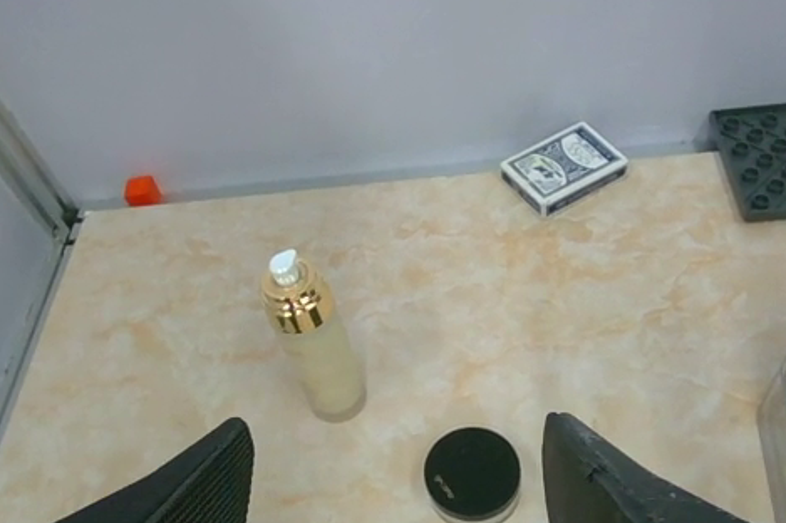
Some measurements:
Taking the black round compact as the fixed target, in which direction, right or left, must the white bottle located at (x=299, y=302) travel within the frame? right
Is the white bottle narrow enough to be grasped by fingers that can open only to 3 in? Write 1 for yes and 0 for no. 1
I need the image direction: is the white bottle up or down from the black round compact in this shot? up
